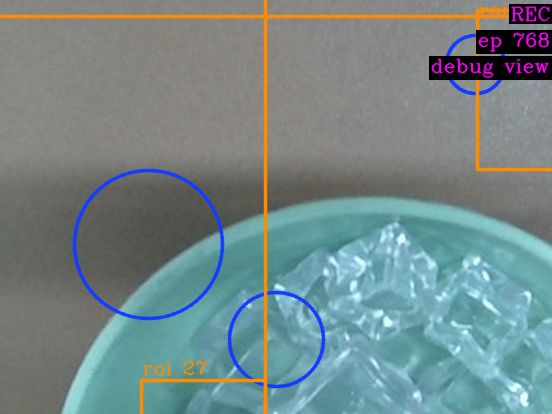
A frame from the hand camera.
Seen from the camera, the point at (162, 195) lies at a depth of 202 mm.
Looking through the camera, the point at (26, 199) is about 210 mm away.
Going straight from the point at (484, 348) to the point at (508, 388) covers 12 mm.
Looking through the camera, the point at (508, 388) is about 161 mm away.
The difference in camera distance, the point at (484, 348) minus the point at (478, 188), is -24 mm.
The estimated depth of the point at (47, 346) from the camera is 212 mm.
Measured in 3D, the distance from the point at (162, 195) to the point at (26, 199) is 38 mm.
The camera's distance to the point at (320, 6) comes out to 189 mm.
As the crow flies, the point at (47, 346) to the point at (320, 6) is 120 mm.
